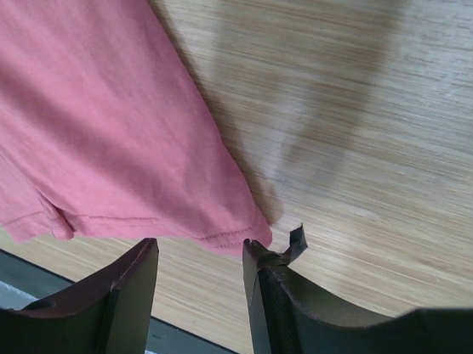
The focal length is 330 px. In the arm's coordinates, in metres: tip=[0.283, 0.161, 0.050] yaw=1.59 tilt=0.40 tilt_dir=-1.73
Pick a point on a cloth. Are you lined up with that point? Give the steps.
Cloth: at (72, 122)
Where the gripper would land: (217, 208)
Gap right in the picture ~ -0.083 m
Gap up in the picture ~ 0.027 m
Picture right, in the arm's axes = (cos(yaw), sin(yaw)) = (cos(1.59), sin(1.59)) = (-0.019, 1.000)
Picture up, in the arm's axes = (-sin(yaw), cos(yaw)) = (-1.000, -0.019)
Move = gap right * picture right + gap up * picture up = -0.083 * (-0.019, 1.000) + 0.027 * (-1.000, -0.019) = (-0.025, -0.084) m
Target = tip + move = (0.283, 0.161) + (-0.025, -0.084) = (0.258, 0.077) m
Distance to move = sqrt((-0.025)**2 + (-0.084)**2) = 0.088 m
Lined up (within 0.02 m)? 0.088 >= 0.02, so no
